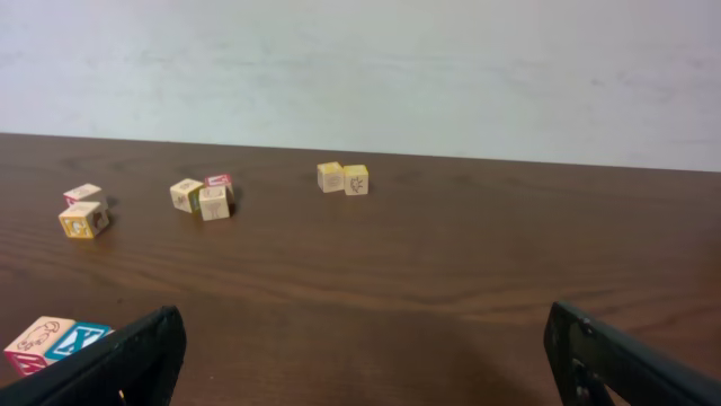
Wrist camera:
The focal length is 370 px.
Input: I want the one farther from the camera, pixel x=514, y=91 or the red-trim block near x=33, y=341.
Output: Pixel x=514, y=91
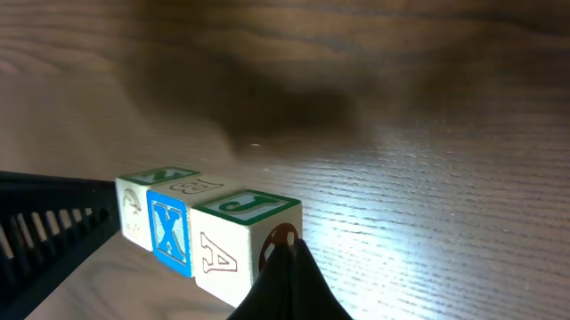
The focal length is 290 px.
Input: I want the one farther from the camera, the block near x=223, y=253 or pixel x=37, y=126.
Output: Pixel x=37, y=126
